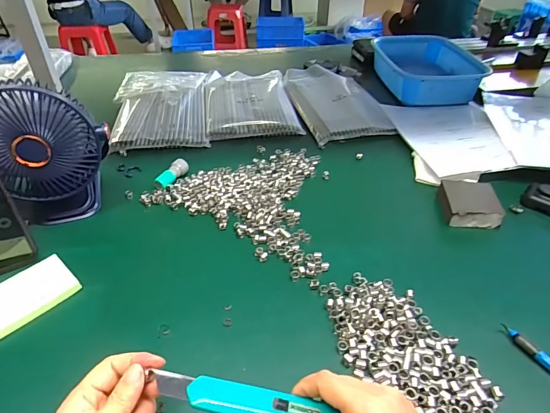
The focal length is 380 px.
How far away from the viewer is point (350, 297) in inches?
16.33

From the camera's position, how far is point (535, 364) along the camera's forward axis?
0.36 m

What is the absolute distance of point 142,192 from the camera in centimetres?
57.0

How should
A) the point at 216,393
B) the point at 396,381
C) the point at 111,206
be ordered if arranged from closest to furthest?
the point at 216,393 < the point at 396,381 < the point at 111,206

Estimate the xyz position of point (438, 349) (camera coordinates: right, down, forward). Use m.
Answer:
(0.159, 0.139, 0.366)

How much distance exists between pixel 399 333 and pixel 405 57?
90.3cm

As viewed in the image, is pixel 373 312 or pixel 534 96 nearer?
pixel 373 312

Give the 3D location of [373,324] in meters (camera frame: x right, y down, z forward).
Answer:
(0.100, 0.120, 0.385)

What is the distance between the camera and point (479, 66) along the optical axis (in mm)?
866

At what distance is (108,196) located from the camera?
1.894 feet

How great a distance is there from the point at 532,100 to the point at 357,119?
45.1 cm

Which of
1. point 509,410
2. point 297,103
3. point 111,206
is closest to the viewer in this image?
point 509,410

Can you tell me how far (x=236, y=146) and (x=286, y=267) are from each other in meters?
0.32

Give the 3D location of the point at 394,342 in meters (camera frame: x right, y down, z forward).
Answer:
(0.119, 0.135, 0.374)

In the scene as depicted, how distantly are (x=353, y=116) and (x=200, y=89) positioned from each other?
35.7 cm

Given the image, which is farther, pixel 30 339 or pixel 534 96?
pixel 534 96

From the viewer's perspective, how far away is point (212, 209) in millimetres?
544

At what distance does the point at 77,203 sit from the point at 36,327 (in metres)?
0.20

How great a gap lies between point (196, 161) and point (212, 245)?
0.22 metres

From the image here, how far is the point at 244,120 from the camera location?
0.75m

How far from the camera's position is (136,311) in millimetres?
411

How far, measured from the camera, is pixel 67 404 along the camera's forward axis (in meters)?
0.26

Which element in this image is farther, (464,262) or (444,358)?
(464,262)
